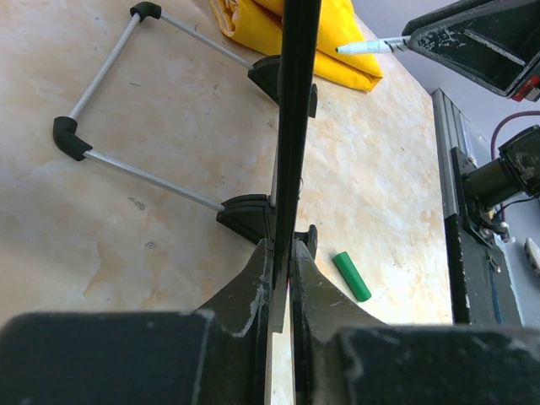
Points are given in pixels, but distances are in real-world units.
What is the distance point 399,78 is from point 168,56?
1.577 ft

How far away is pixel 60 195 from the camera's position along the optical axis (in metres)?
0.182

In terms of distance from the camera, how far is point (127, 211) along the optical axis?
20.0 centimetres

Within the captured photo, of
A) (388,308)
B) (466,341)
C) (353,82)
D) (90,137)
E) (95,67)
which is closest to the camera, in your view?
(466,341)

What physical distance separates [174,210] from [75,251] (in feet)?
0.195

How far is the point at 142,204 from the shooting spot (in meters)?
0.207

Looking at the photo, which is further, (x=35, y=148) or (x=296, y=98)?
(x=35, y=148)

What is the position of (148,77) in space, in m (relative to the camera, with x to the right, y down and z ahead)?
(-0.085, -0.088, 0.257)

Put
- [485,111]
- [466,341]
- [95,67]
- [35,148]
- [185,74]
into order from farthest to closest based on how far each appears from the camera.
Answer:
[485,111], [185,74], [95,67], [35,148], [466,341]

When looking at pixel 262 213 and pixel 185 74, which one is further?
pixel 185 74

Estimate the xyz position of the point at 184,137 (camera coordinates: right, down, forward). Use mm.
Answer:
(-58, -44, 251)

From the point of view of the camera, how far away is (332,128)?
39.3cm

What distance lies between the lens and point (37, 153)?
18.4 centimetres

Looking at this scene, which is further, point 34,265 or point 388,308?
point 388,308

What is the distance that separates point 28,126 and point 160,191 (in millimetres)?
73

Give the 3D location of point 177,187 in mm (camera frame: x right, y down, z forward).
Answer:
(-56, -9, 225)

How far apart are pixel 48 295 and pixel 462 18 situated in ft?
0.934

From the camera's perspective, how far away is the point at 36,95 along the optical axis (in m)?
0.199

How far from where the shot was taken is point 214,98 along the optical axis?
0.291 m

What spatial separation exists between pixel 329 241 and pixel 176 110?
0.155 meters

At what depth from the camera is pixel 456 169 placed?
56.4 cm

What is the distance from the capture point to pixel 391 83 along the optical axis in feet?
1.960

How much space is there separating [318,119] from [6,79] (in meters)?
0.268
